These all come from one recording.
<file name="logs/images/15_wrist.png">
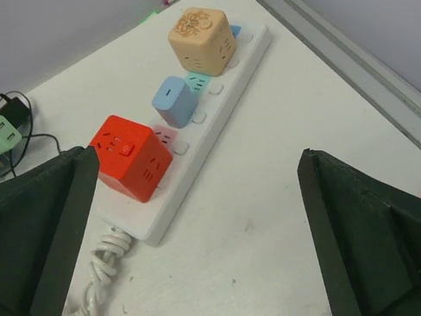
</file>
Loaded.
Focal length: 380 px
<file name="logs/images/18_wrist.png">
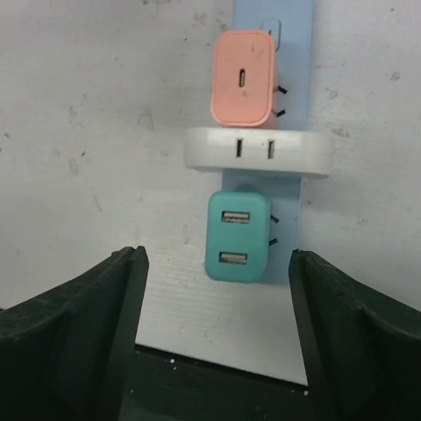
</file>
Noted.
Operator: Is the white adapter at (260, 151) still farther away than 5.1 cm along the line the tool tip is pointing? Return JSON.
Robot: {"estimate": false}
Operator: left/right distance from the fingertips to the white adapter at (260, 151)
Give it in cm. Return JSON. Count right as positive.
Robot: {"right_cm": 1.7}
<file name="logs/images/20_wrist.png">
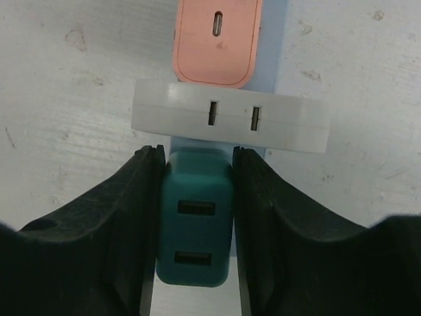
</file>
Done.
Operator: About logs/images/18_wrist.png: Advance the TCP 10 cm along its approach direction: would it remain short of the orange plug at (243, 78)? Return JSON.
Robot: {"estimate": false}
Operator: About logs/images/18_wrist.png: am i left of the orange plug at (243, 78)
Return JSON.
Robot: {"estimate": true}
